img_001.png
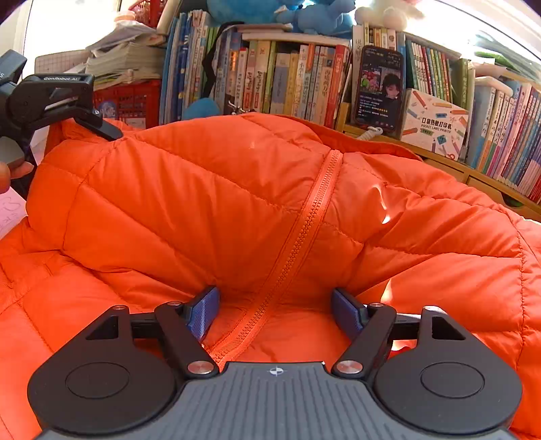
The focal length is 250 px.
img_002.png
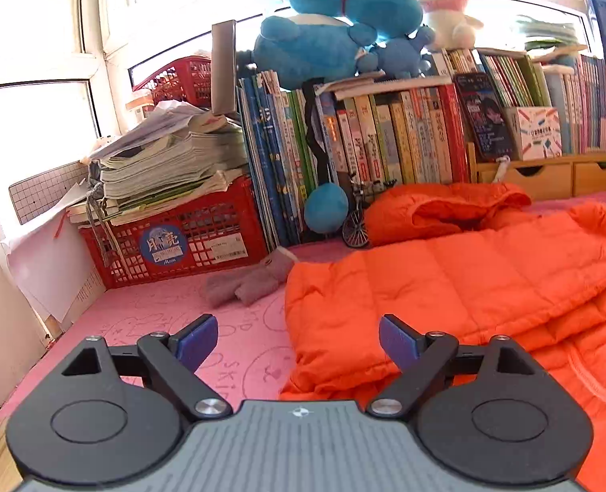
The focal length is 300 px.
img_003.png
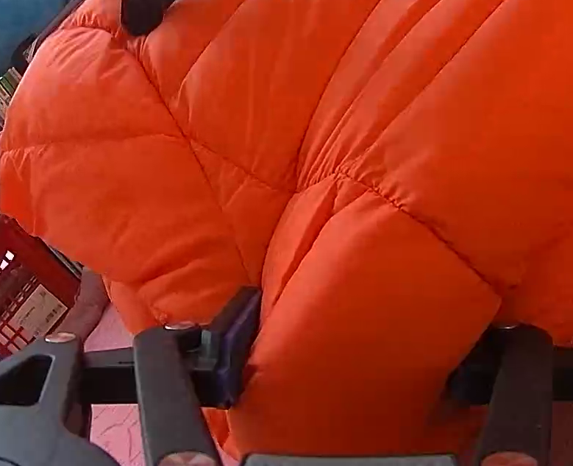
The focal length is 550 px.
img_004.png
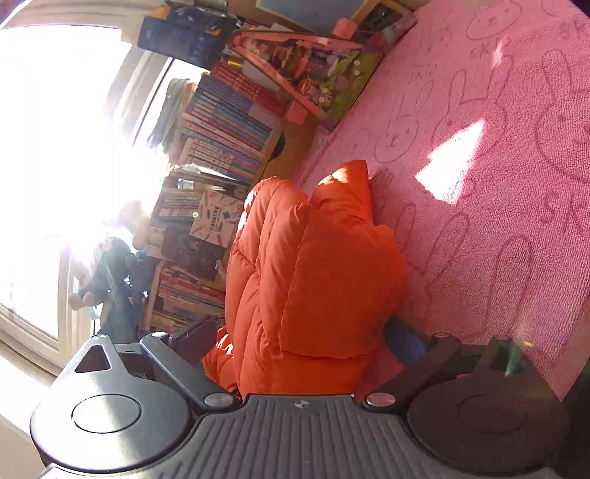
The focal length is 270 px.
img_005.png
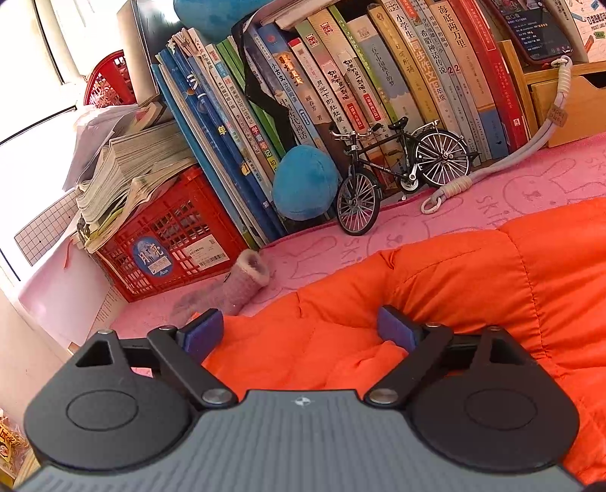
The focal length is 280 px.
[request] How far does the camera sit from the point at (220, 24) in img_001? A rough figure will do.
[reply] 37 centimetres
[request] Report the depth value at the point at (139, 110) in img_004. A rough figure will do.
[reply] 64 centimetres
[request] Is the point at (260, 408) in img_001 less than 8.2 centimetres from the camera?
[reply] yes
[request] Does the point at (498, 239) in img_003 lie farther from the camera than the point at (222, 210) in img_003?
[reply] no
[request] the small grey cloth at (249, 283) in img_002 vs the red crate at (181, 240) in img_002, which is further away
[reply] the red crate
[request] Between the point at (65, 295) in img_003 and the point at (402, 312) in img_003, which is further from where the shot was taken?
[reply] the point at (65, 295) in img_003
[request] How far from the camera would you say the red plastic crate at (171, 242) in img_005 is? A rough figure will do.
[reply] 38 centimetres
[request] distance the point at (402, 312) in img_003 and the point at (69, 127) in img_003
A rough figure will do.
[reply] 15 centimetres
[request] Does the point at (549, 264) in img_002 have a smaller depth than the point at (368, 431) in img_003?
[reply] no
